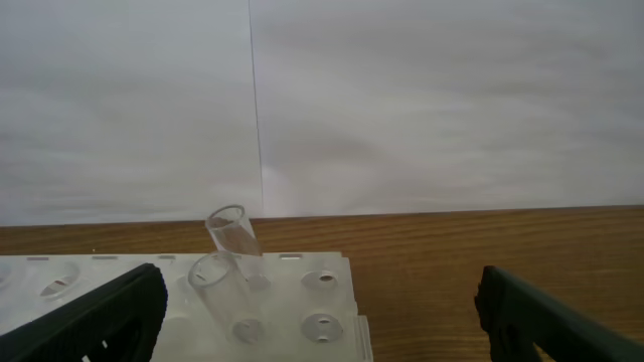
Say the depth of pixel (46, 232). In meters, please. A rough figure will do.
0.31 m
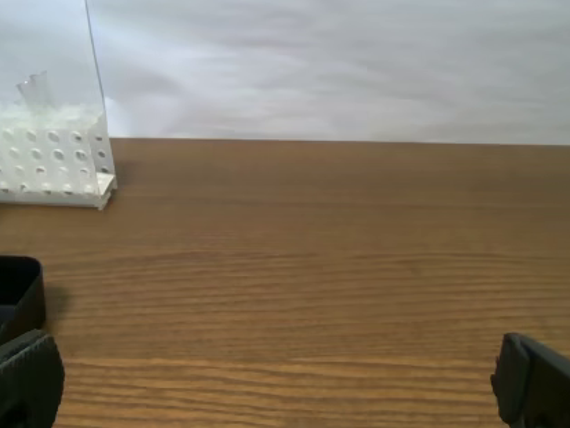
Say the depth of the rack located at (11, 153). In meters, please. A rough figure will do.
0.44 m
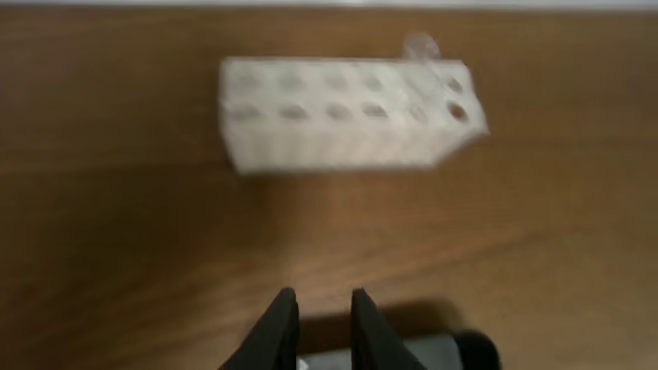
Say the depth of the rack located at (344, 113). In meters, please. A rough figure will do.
0.23 m
